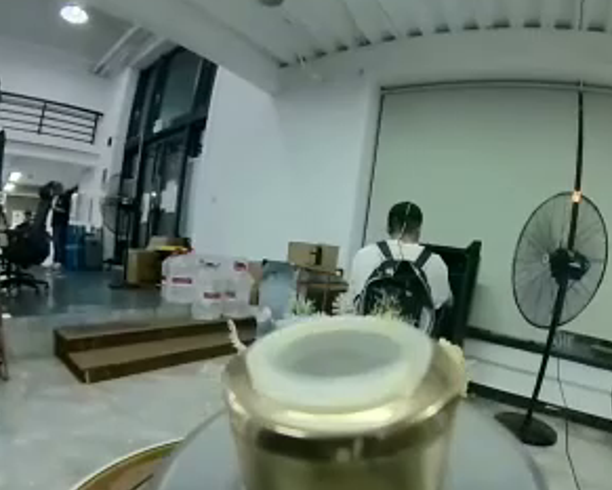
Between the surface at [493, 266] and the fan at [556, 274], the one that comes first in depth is the fan at [556, 274].
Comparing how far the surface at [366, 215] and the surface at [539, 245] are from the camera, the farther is the surface at [366, 215].
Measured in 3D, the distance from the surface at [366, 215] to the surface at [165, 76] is 5.46 m.
